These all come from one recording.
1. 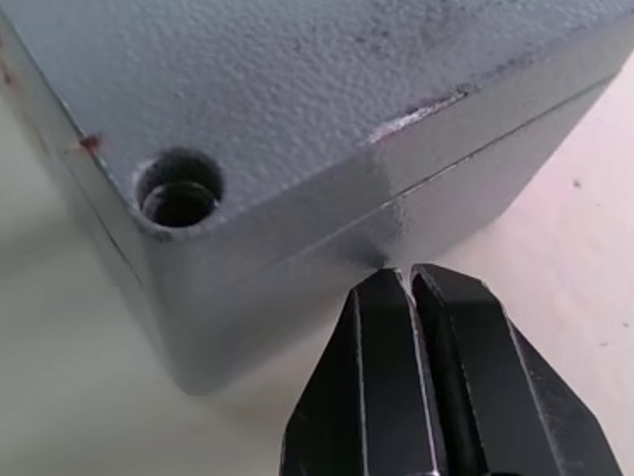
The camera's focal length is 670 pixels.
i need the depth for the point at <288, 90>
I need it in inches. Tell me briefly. Roughly 2.6 in.
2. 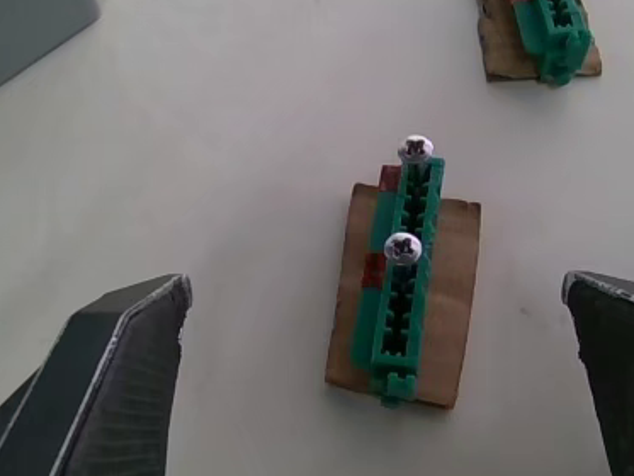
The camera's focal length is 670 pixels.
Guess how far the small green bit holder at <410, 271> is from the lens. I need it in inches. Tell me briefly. 4.7 in from the camera.
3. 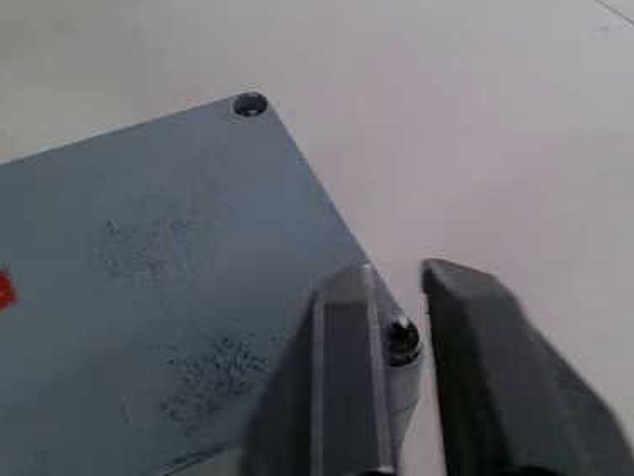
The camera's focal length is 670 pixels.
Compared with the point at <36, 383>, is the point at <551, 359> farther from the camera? no
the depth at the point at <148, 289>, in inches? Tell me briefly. I'd say 4.7 in.
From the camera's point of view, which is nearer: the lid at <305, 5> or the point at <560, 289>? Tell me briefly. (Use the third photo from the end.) The lid at <305, 5> is the nearer one.
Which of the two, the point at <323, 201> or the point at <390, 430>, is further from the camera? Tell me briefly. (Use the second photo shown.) Looks like the point at <323, 201>.
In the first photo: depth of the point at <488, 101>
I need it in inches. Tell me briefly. I'd estimate 2.7 in.
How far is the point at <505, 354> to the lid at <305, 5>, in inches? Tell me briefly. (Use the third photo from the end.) I'd say 1.7 in.
